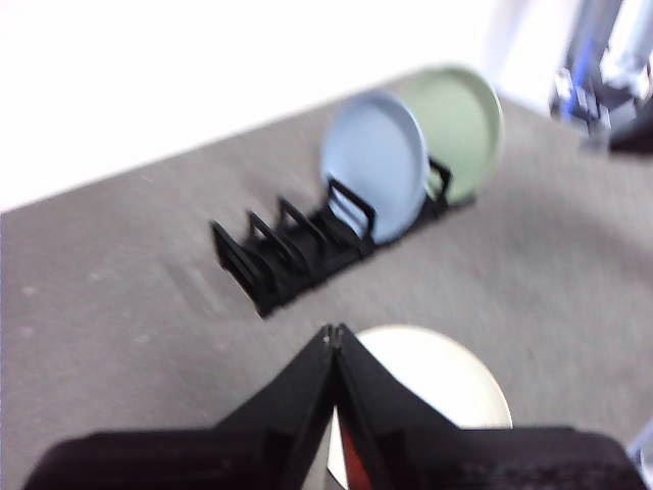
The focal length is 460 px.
Can you tell if the spot at pixel (x=294, y=244) is closer to the camera than the spot at pixel (x=374, y=456)? Answer yes or no. Answer: No.
Taking depth into account, what's the distance between the spot at pixel (x=374, y=456) and the spot at pixel (x=83, y=460) (meters)? Answer: Around 0.042 m.
What's the camera depth reading for the spot at pixel (x=306, y=280) (meters)? Answer: Around 0.598 m.
How do the spot at pixel (x=122, y=255) and the spot at pixel (x=151, y=363) compare, which is closer to the camera? Answer: The spot at pixel (x=151, y=363).
Which one is less deep in the scene, the spot at pixel (x=83, y=460) or the spot at pixel (x=167, y=234)? Answer: The spot at pixel (x=83, y=460).
